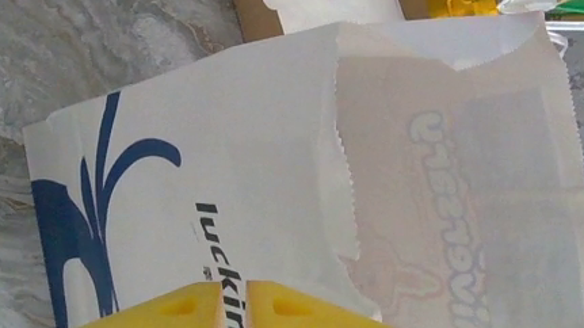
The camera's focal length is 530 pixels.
> What's the remaining forward stroke to the white paper bag @ column 396, row 193, in cm?
14.8
> Gripper aimed at the white paper bag @ column 396, row 193, within 5 cm? Answer yes or no.
No
